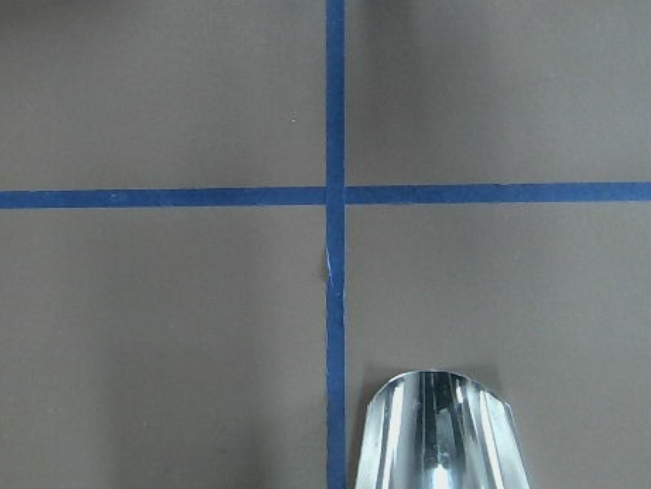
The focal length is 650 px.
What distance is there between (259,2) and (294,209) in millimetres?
117

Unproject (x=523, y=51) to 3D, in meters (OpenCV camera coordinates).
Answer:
(0.106, -0.103, 0.359)

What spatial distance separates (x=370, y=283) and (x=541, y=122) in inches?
4.92

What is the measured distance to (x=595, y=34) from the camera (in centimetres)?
35.9

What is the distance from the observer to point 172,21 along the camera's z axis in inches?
14.19

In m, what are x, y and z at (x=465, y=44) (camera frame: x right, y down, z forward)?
(0.075, -0.108, 0.359)

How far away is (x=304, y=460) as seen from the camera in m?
0.352

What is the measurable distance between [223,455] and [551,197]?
0.224 metres

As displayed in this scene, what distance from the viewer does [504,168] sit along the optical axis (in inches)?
14.05

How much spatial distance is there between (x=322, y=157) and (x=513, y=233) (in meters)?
0.109

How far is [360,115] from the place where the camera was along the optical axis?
14.10 inches

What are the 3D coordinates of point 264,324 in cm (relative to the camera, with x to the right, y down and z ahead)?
(-3.3, 4.4, 35.4)

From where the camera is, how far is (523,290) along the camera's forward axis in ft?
1.163

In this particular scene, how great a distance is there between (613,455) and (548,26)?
9.01 inches

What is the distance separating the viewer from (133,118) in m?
0.359

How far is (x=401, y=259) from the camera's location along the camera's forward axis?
35.5 centimetres

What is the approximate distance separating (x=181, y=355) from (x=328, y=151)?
13.8 centimetres

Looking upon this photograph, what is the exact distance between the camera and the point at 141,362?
35.4 centimetres
